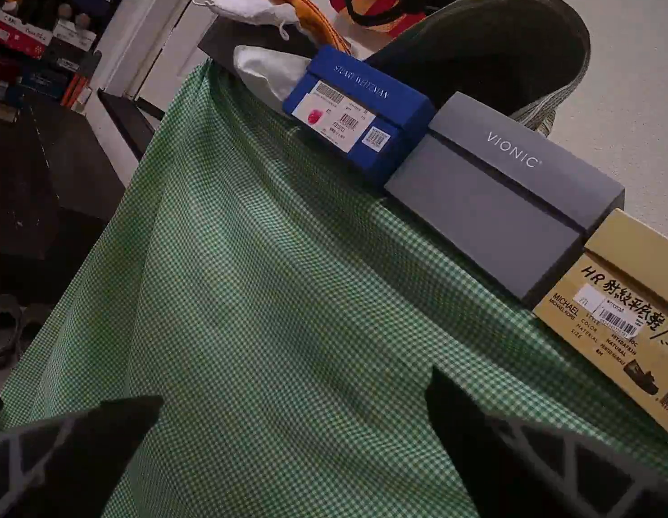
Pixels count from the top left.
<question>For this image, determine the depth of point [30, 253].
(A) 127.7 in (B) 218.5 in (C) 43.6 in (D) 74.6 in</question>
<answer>(C)</answer>
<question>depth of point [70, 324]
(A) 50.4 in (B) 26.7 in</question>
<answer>(B)</answer>
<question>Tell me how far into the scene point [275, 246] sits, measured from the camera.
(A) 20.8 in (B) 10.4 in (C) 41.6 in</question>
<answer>(A)</answer>
